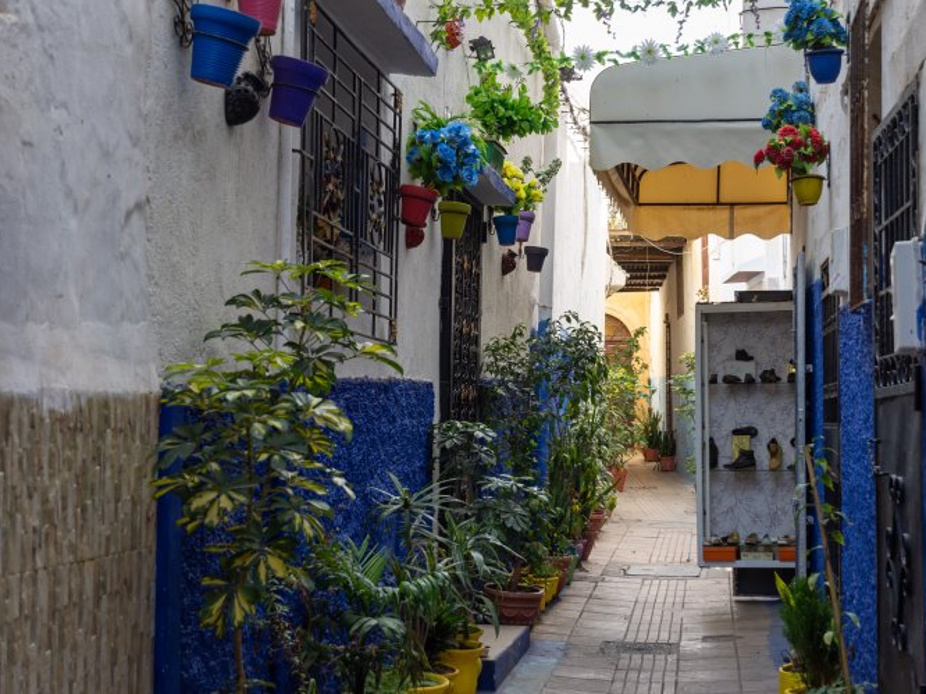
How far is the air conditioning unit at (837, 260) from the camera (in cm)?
707.0
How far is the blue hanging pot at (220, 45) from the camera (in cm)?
428.5
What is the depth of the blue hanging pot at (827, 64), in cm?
726.6
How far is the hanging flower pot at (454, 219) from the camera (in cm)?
857.0
